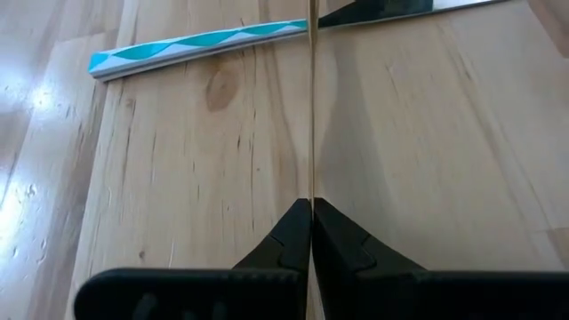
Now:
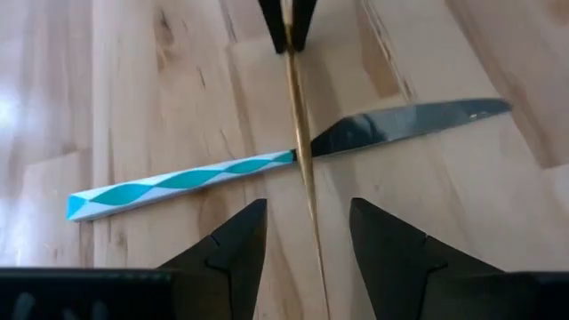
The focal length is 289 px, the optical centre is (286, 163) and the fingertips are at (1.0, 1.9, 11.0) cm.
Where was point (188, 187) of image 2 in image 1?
[204, 45]
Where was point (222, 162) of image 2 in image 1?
[240, 27]
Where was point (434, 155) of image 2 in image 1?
[445, 37]
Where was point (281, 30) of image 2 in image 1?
out of view
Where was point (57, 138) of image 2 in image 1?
[89, 19]
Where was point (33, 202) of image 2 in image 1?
[56, 70]
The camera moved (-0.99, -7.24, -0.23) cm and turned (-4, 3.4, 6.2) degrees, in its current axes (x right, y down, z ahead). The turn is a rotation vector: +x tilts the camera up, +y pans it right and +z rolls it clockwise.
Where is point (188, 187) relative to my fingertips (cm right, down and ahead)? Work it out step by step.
Match in image 1: (204, 45)
Lens distortion: small
Without the rotation = (204, 45) rotated by (4, -3.4, -6.2) degrees = (168, 29)
Parallax in y = 29 − 187 = -158 px
Pixels from centre = 29 − 163 = -134 px
Depth = (focal length × move down − pixels from centre × move ahead) / parallax = (289 × (-7.24) − (-134) × (-0.23)) / (-158) = (-2092.36 − 30.82) / (-158) = -2123.18 / (-158) = 13.4 cm
Right of the camera = (x − centre x) × depth / focal length = (188 − 286) × 13.4 / 289 = -4.5 cm
Down from the camera = (y − centre y) × depth / focal length = (187 − 163) × 13.4 / 289 = 1.1 cm
From the fingertips = (right, down, depth) − fingertips = (-4.5, 1.1, 13.4) − (1.0, 1.9, 11.0) = (-5.5, -0.8, 2.4) cm
Between the fingers? no
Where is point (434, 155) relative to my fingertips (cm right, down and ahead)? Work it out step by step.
Match in image 1: (445, 37)
Lens distortion: small
Without the rotation = (445, 37) rotated by (4, -3.4, -6.2) degrees = (413, 0)
Parallax in y = 0 − 155 = -155 px
Pixels from centre = 0 − 163 = -163 px
Depth = (focal length × move down − pixels from centre × move ahead) / parallax = (289 × (-7.24) − (-163) × (-0.23)) / (-155) = (-2092.36 − 37.49) / (-155) = -2129.85 / (-155) = 13.7 cm
Right of the camera = (x − centre x) × depth / focal length = (434 − 286) × 13.7 / 289 = 7.0 cm
Down from the camera = (y − centre y) × depth / focal length = (155 − 163) × 13.7 / 289 = -0.4 cm
From the fingertips = (right, down, depth) − fingertips = (7.0, -0.4, 13.7) − (1.0, 1.9, 11.0) = (6.0, -2.3, 2.7) cm
Between the fingers? no
